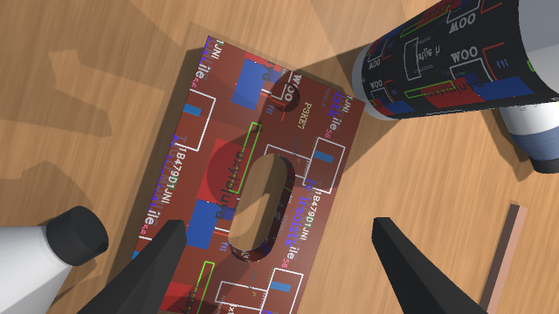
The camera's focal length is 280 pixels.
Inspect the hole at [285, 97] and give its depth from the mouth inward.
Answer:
0.6 centimeters
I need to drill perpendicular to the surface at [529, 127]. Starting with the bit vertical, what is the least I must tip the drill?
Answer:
70 deg
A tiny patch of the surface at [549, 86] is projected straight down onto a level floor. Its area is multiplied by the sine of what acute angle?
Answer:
1 deg
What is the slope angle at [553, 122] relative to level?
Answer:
28 deg
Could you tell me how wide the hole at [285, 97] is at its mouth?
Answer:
2.1 centimeters
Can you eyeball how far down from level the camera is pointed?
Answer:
76 deg
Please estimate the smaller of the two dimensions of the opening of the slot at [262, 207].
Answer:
3.3 centimeters
